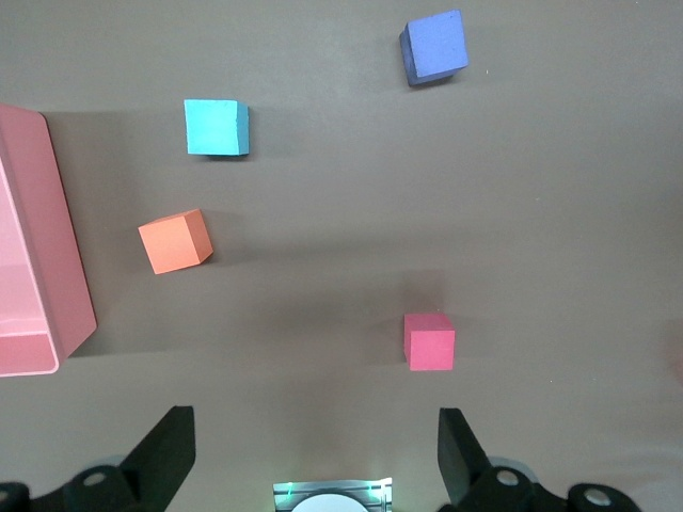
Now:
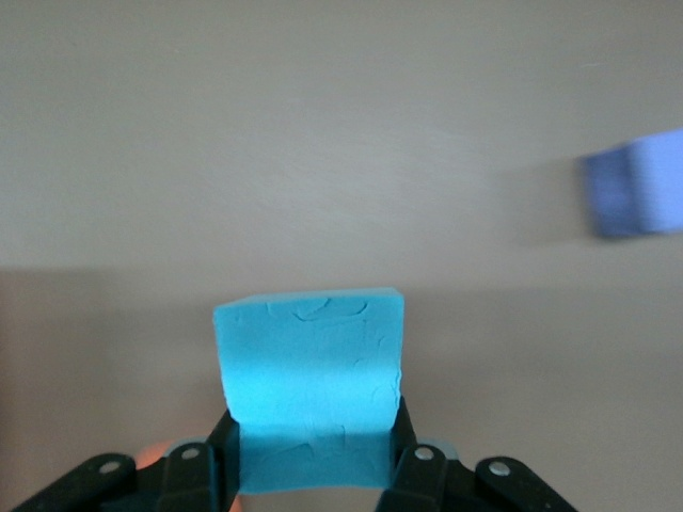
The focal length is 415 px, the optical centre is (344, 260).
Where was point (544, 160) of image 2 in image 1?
[379, 36]
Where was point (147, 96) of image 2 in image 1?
[135, 0]
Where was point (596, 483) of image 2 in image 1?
[413, 231]
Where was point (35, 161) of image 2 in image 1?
[72, 45]
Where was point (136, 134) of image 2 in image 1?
[131, 26]
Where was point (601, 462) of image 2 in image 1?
[416, 219]
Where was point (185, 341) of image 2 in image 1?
[175, 155]
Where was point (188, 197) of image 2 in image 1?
[168, 66]
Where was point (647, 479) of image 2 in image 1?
[441, 228]
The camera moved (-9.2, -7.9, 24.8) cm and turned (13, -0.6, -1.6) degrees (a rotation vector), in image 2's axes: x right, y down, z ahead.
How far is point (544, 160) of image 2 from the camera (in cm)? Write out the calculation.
In image 1: (379, 36)
Lens distortion: small
Without the rotation = (379, 36) rotated by (-13, 0.6, 1.6) degrees = (385, 147)
Disparity in x = 385 - 544 = -159 px
Pixels from centre = 385 - 344 = 41 px
Depth = (focal length * move right - pixels from centre * move ahead) / disparity = (415 * (-9.2) - 41 * 24.8) / (-159) = (-3818 - 1016.8) / (-159) = -4834.8 / (-159) = 30.4 cm
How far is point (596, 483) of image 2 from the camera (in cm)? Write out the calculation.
In image 1: (413, 231)
Lens distortion: small
Without the rotation = (413, 231) rotated by (-13, 0.6, 1.6) degrees = (418, 328)
Disparity in x = 418 - 596 = -178 px
Pixels from centre = 418 - 344 = 74 px
Depth = (focal length * move right - pixels from centre * move ahead) / disparity = (415 * (-9.2) - 74 * 24.8) / (-178) = (-3818 - 1835.2) / (-178) = -5653.2 / (-178) = 31.8 cm
